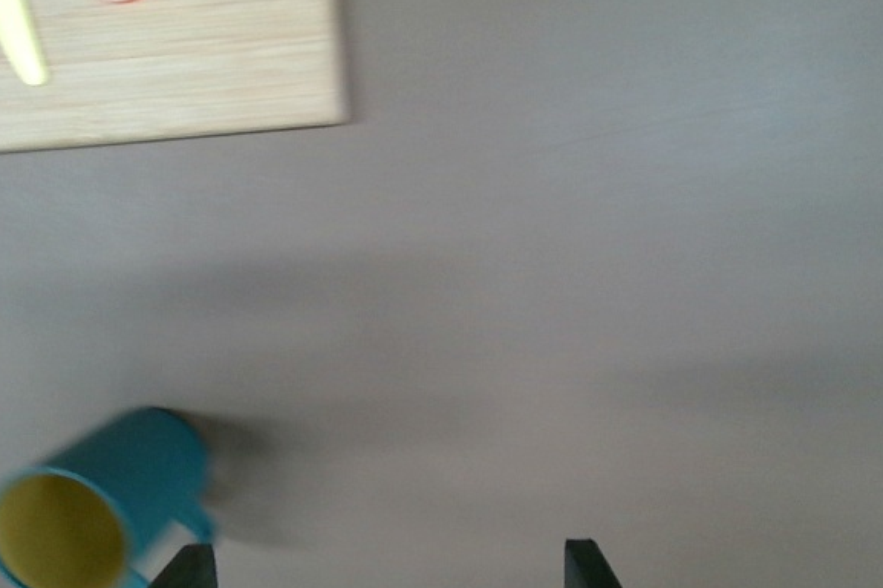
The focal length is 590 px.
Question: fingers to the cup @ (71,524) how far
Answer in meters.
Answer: 0.264 m, roughly.

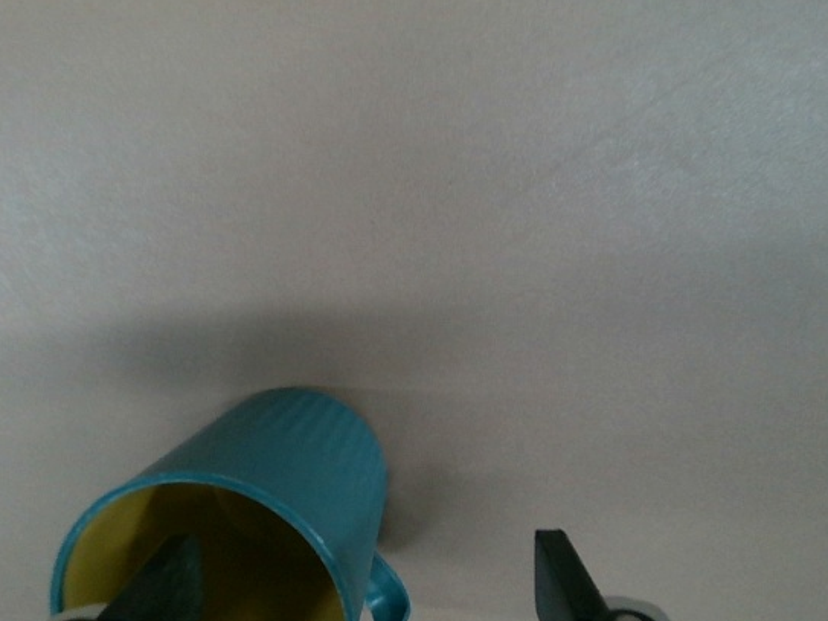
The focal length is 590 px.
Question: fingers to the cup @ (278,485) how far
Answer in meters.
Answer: 0.034 m, roughly.

